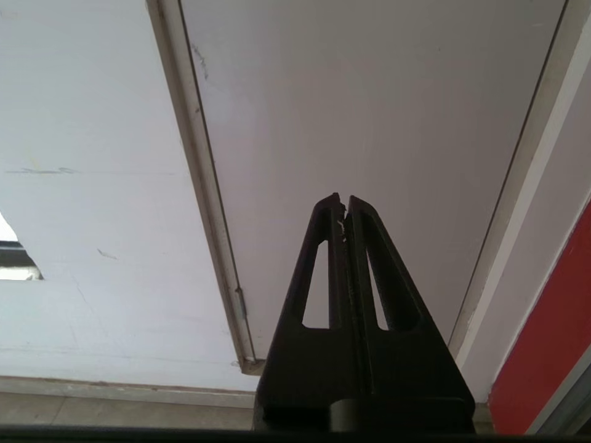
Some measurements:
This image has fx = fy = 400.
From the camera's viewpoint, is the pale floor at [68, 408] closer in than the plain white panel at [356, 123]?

No.

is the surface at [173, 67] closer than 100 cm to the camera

Yes.

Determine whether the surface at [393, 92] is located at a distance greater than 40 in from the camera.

No.

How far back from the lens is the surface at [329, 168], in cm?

69.0 cm.

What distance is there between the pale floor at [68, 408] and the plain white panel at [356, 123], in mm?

1216 mm.

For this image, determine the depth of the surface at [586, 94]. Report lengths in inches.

21.0 in.

